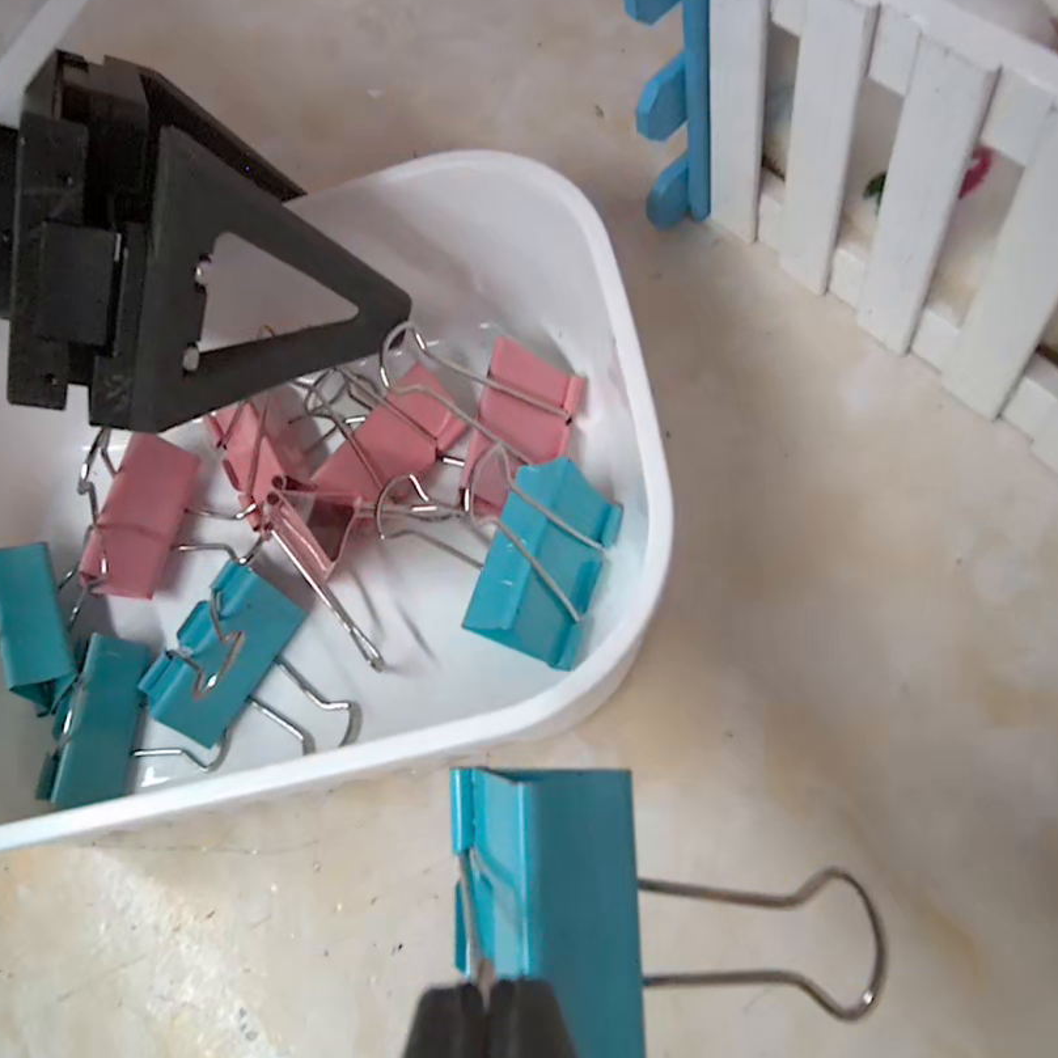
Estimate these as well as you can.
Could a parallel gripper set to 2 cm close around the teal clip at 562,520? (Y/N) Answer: N.
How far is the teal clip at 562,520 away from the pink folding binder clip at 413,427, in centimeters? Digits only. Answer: 6.3
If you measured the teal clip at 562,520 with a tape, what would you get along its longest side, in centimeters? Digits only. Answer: 5.3
